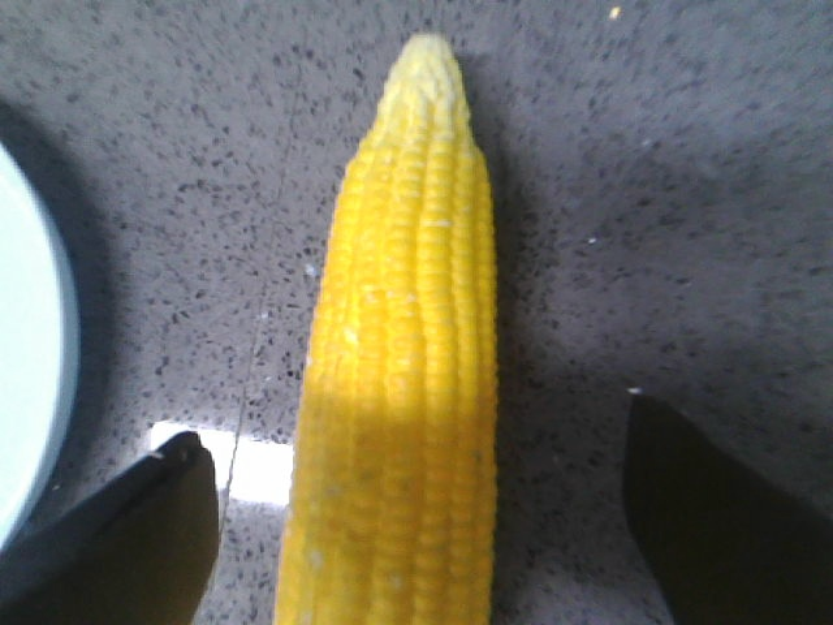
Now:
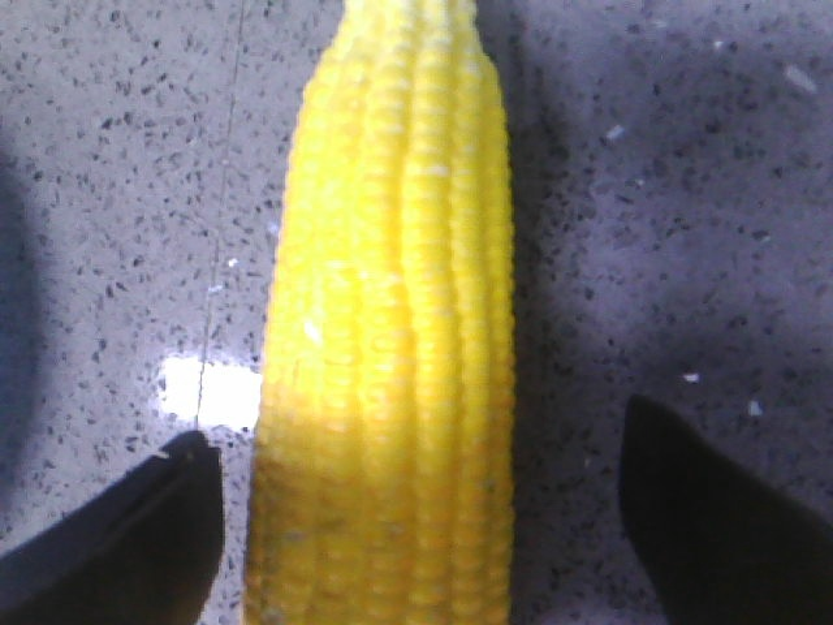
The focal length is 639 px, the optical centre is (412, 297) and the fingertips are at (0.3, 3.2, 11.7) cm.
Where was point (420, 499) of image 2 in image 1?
[427, 462]
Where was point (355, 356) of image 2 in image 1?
[382, 353]
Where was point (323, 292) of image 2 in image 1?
[359, 307]
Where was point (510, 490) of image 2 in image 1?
[494, 468]
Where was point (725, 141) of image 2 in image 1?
[653, 212]
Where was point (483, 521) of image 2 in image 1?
[474, 484]
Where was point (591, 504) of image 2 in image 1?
[559, 494]
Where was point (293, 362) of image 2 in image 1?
[335, 359]
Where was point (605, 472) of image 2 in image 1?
[570, 467]
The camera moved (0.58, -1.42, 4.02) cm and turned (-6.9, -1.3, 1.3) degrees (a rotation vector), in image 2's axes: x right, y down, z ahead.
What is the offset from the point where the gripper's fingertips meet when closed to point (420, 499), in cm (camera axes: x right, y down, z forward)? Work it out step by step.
Same point in image 1: (427, 462)
Lens distortion: small
Without the rotation = (427, 462) rotated by (6.9, 1.3, -1.3) degrees = (444, 382)
Disparity in y = 382 - 499 = -117 px
Pixels from centre = 382 - 297 = 85 px
Depth = (focal length · move down - pixels from centre · move ahead) / disparity = (639 · (-1.42) - 85 · 4.02) / (-117) = (-907.38 - 341.7) / (-117) = -1249.08 / (-117) = 10.7 cm
Right of the camera = (x - centre x) · depth / focal length = (420 - 412) · 10.7 / 639 = 0.1 cm
Down from the camera = (y - centre y) · depth / focal length = (499 - 297) · 10.7 / 639 = 3.4 cm
Offset = (right, down, depth) - fingertips = (0.1, 3.4, 10.7) - (0.3, 3.2, 11.7) = (-0.2, 0.2, -1.0) cm
If I closed now, would that point be between the fingertips? yes
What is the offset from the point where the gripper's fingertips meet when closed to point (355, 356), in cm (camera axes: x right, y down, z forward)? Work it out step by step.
Same point in image 1: (382, 353)
Lens distortion: small
Without the rotation = (382, 353) rotated by (6.9, 1.3, -1.3) degrees = (397, 276)
Disparity in y = 276 - 356 = -80 px
Pixels from centre = 276 - 297 = -21 px
Depth = (focal length · move down - pixels from centre · move ahead) / disparity = (639 · (-1.42) - (-21) · 4.02) / (-80) = (-907.38 - (-84.42)) / (-80) = -822.96 / (-80) = 10.3 cm
Right of the camera = (x - centre x) · depth / focal length = (355 - 412) · 10.3 / 639 = -0.9 cm
Down from the camera = (y - centre y) · depth / focal length = (356 - 297) · 10.3 / 639 = 1.0 cm
Offset = (right, down, depth) - fingertips = (-0.9, 1.0, 10.3) - (0.3, 3.2, 11.7) = (-1.2, -2.2, -1.4) cm
If I closed now, would that point be between the fingertips? no
